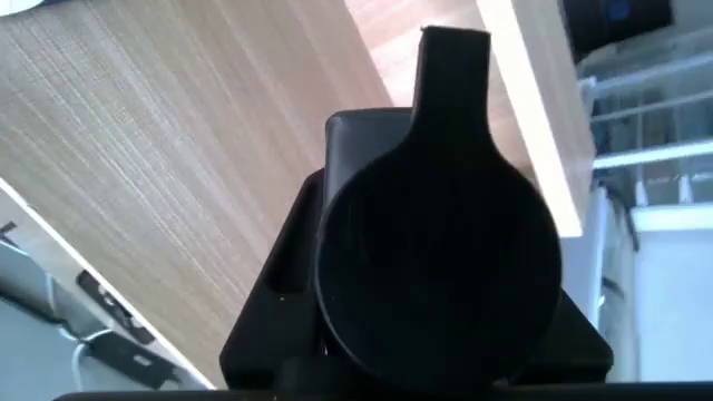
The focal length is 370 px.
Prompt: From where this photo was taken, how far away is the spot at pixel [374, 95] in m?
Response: 0.505 m

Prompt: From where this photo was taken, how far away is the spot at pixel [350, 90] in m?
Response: 0.471 m

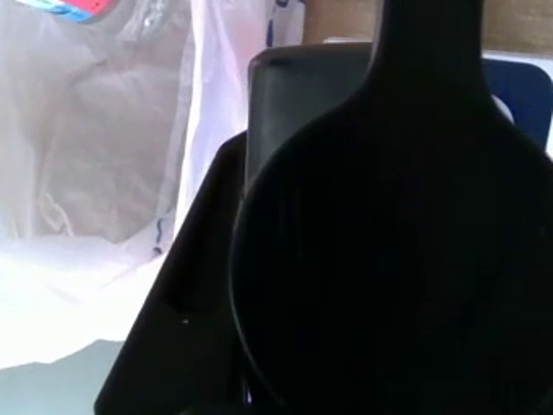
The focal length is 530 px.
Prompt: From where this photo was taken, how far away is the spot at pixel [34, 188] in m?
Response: 0.384 m

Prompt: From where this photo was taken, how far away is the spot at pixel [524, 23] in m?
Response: 0.228 m

